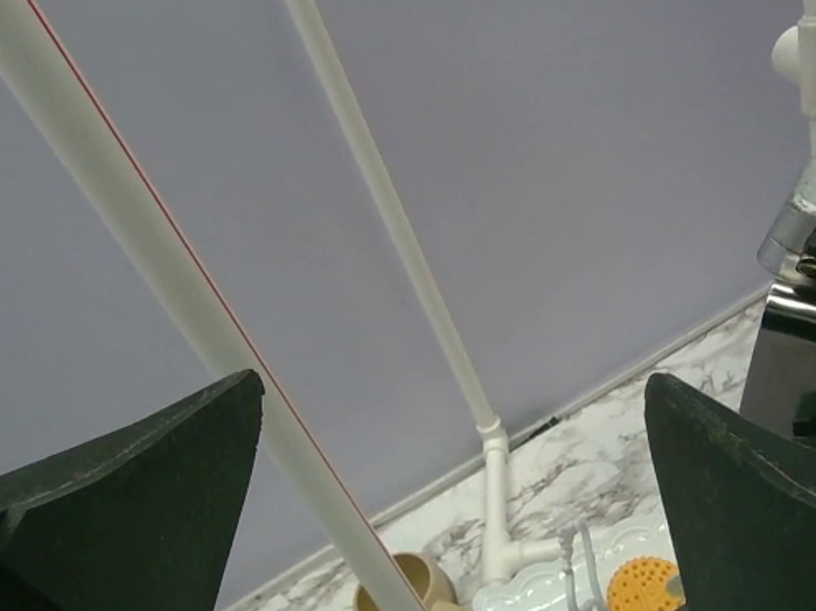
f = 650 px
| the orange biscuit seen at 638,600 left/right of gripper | right |
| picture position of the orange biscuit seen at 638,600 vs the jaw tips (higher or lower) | lower |
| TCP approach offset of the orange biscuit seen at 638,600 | 2 cm |
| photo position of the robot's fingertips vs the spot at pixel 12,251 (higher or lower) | lower |
